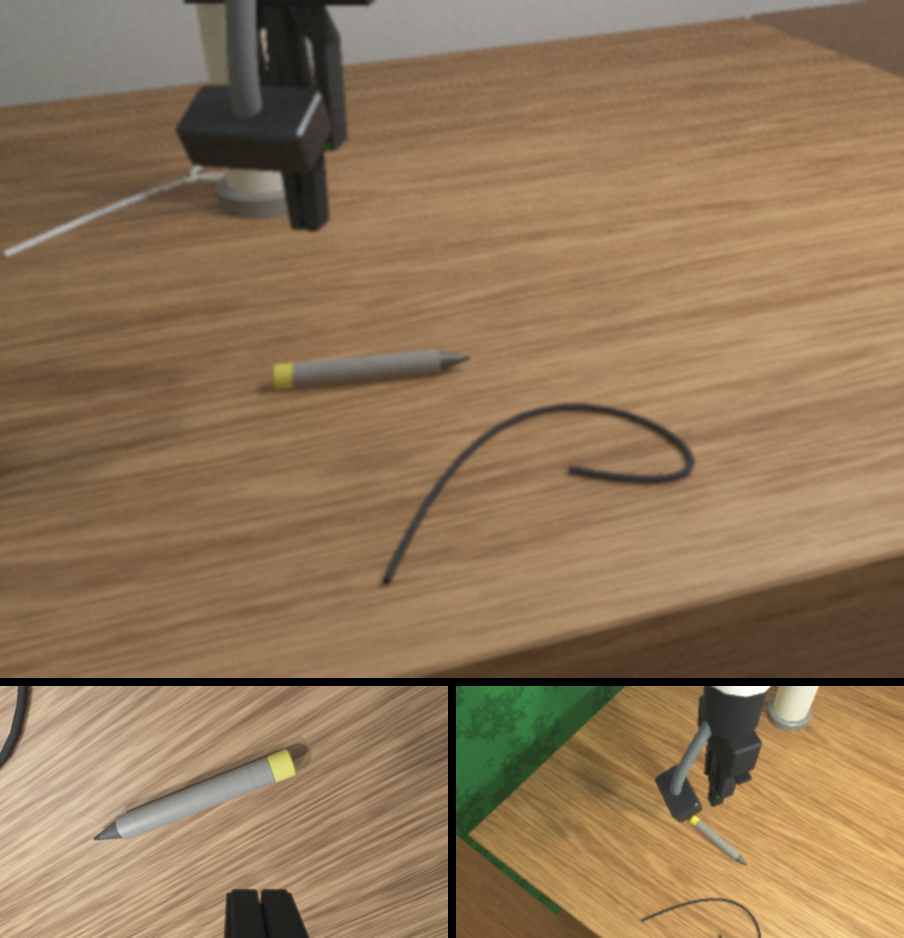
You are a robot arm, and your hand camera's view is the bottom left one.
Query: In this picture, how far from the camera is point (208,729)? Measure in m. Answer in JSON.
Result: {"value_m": 0.165}
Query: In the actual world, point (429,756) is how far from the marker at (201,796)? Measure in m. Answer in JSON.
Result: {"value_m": 0.130}
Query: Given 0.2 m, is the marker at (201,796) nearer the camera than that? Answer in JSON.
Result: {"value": true}
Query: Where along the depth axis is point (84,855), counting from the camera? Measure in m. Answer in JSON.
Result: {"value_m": 0.194}
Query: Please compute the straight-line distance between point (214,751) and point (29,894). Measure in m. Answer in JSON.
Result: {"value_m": 0.158}
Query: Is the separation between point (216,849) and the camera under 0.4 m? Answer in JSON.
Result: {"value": true}
